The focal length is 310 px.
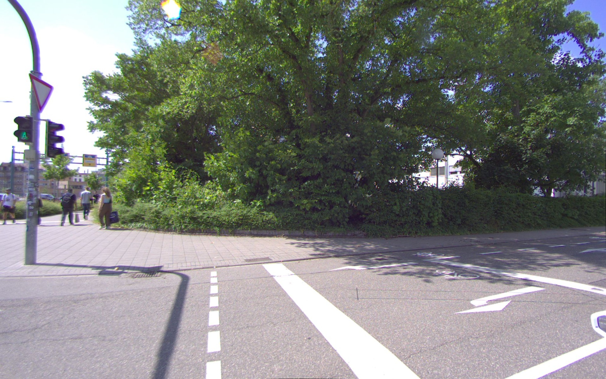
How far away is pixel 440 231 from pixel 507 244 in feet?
9.69

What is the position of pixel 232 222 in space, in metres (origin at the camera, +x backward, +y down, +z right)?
(-11.83, 1.11, -2.78)

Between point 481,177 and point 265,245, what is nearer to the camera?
point 265,245

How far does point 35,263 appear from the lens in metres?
7.45

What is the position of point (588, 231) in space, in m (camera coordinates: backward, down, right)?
(-16.49, 2.01, 15.02)

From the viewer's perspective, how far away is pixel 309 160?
1256cm

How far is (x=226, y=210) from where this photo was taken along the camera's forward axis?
12352 mm

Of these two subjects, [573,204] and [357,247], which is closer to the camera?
[357,247]

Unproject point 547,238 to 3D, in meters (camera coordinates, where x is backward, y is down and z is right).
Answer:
(-13.81, 1.99, 10.77)

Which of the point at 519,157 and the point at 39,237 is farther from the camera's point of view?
the point at 519,157

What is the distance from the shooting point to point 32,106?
701 cm

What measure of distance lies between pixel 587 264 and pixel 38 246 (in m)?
15.2

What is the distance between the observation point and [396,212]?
12944mm

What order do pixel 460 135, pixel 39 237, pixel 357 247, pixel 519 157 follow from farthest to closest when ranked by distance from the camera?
pixel 519 157, pixel 460 135, pixel 39 237, pixel 357 247

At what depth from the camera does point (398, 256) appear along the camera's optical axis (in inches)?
352

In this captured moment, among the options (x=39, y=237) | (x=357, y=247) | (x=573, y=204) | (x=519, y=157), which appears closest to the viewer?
(x=357, y=247)

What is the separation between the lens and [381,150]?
13.1m

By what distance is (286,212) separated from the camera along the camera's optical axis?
39.9ft

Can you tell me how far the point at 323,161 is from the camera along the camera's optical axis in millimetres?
13568

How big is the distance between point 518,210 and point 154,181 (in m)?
19.1

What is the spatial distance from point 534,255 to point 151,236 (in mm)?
12907

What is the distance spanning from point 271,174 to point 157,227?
501 centimetres

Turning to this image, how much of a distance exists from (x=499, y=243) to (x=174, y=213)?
12858 millimetres
